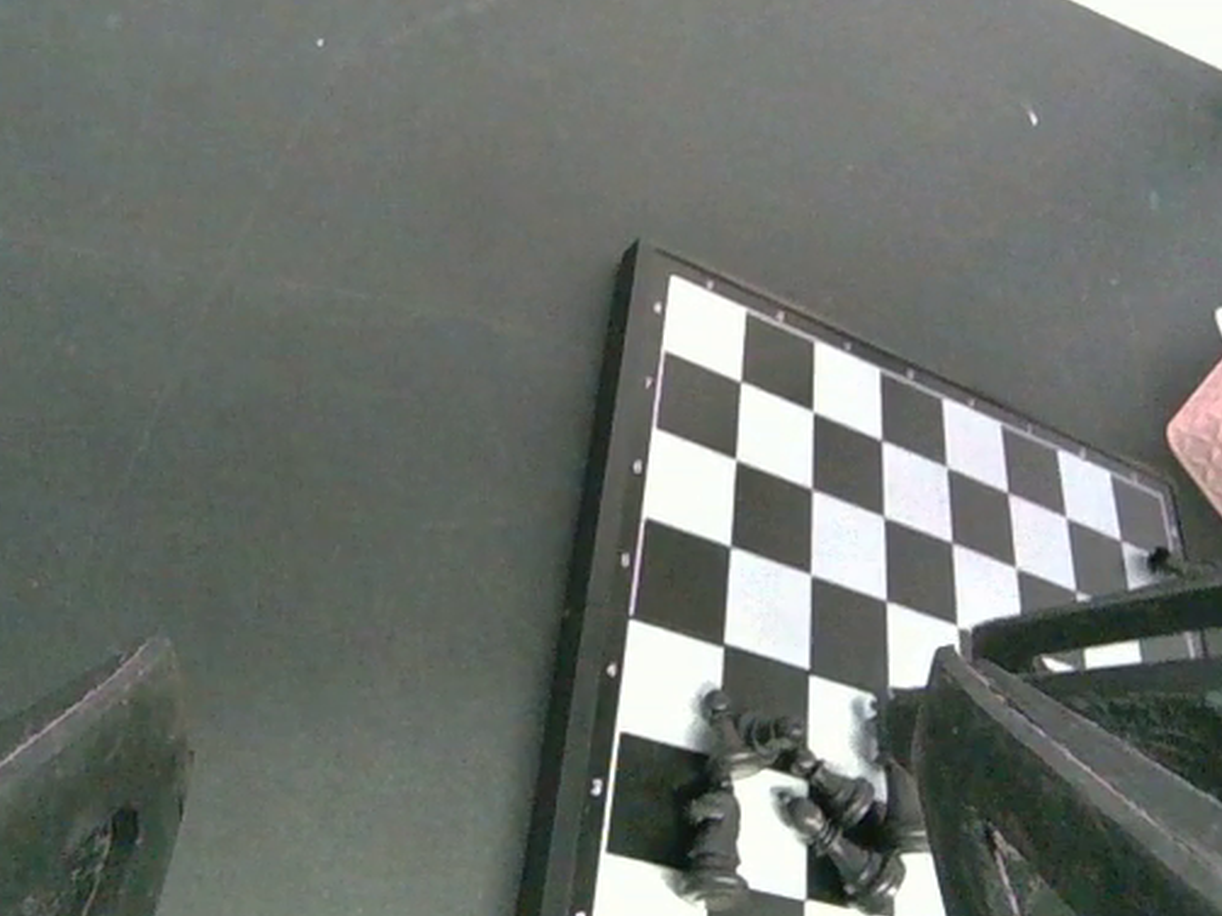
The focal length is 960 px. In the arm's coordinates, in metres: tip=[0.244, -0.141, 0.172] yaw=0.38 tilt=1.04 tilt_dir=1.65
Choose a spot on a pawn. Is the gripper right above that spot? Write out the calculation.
Pawn: at (873, 873)
Spot straight below the gripper: (243, 830)
Error right in the picture ~ 0.162 m
Error up in the picture ~ -0.006 m
Picture right, in the arm's axes = (cos(yaw), sin(yaw)) = (cos(0.38), sin(0.38)) = (0.929, 0.371)
Picture up, in the arm's axes = (-sin(yaw), cos(yaw)) = (-0.371, 0.929)
Move = error right * picture right + error up * picture up = 0.162 * (0.929, 0.371) + (-0.006) * (-0.371, 0.929) = (0.153, 0.055) m
New position = tip + move = (0.244, -0.141) + (0.153, 0.055) = (0.397, -0.086) m
Length of the move = sqrt(0.153**2 + 0.055**2) = 0.163 m
Lined up (within 0.02 m)? 0.163 >= 0.02, so no
